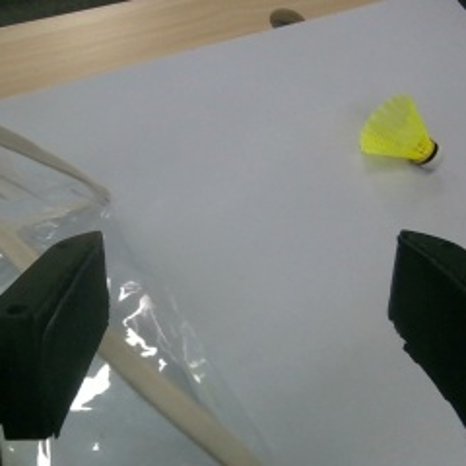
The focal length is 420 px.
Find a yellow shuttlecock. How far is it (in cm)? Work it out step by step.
Position in the image: (395, 136)
Edges: (367, 120), (428, 133)
Span in pixels = √((428 - 367)² + (133 - 120)²) = 62 px
Real span ≈ 6.0 cm
Depth = focal length × real span / span in pixels = 420 × 6.0 / 62 = 40.6 cm
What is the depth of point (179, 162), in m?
0.384
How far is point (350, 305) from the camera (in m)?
0.365
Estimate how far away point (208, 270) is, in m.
0.351
